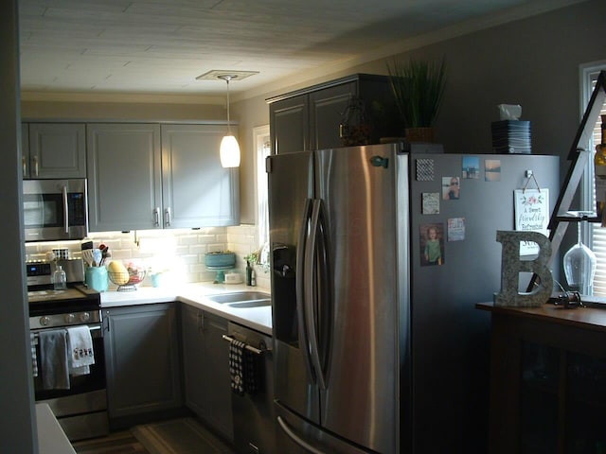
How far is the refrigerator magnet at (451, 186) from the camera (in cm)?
261.1
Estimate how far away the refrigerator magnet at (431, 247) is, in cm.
256.2
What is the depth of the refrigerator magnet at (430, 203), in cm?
255.1
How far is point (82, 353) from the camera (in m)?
4.461
